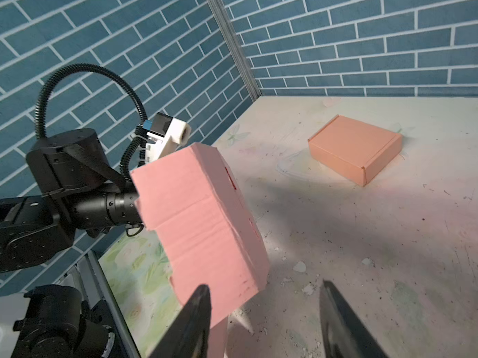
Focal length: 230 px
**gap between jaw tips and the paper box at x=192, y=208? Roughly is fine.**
The gap is 68 mm.

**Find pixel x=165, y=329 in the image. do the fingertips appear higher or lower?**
The fingertips are higher in the image.

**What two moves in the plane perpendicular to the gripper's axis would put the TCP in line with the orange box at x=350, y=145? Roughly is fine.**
You'd move 182 mm to the right and 95 mm down.

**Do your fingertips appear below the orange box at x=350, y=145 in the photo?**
Yes.

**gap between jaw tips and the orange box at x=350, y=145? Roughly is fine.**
The gap is 418 mm.

